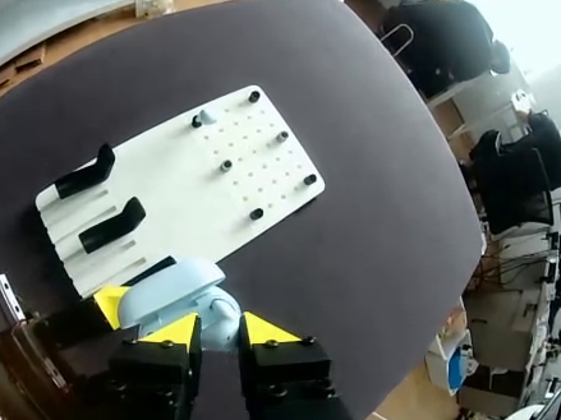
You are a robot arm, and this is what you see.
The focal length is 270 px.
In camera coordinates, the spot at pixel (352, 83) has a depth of 0.41 meters.
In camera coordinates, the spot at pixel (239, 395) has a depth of 0.25 meters.
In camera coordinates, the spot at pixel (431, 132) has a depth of 0.48 meters.
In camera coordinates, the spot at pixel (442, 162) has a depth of 0.48 meters.
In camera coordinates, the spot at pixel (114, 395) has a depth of 0.05 meters.
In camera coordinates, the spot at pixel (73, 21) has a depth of 0.76 meters.
